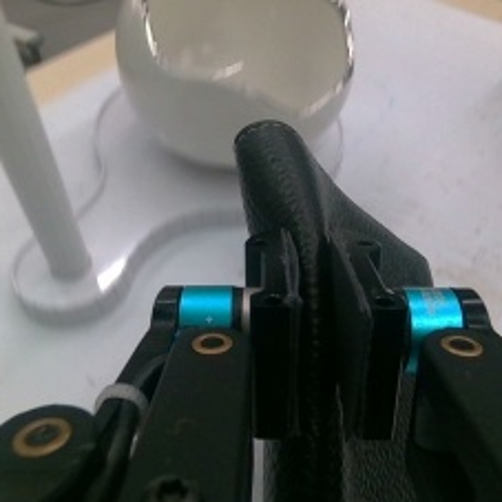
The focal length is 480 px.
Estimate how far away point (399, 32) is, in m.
0.47
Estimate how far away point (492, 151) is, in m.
0.35
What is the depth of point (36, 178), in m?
0.20
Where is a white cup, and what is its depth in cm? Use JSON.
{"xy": [231, 63], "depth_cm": 28.4}
